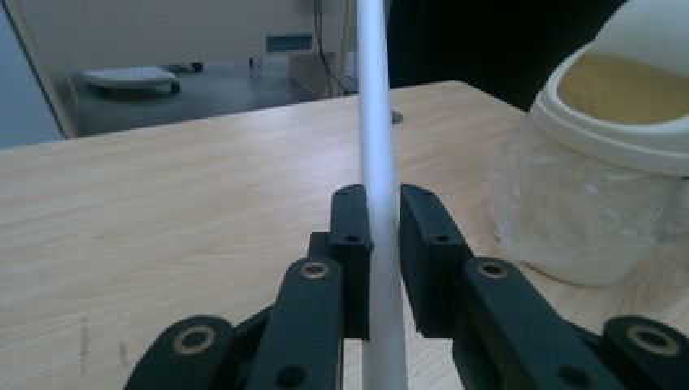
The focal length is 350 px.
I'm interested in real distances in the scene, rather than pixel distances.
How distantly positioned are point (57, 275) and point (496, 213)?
0.36 meters

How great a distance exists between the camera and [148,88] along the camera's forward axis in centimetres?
180.7

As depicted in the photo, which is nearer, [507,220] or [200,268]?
[200,268]

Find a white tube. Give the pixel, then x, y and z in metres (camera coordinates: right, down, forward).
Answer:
(377, 147), at (0.011, -0.016, 0.115)

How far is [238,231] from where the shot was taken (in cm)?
31.5

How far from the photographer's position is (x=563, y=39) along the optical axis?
1028 mm

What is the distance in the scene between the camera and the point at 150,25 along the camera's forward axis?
3.999ft

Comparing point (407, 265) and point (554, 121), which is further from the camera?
point (554, 121)

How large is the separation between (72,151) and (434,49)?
4.466ft

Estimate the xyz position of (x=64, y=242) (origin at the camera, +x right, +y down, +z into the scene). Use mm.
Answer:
(-228, 39, 284)

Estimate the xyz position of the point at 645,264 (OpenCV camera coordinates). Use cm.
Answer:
(29.0, 6.6, 33.7)

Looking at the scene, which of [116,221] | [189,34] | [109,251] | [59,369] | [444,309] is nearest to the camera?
[444,309]

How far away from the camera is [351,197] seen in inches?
3.88

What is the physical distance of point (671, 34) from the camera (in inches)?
9.31

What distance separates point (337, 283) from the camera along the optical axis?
0.07m

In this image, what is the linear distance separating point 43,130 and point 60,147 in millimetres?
1129

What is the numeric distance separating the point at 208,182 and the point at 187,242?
0.280 feet

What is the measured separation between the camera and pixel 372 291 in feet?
0.31
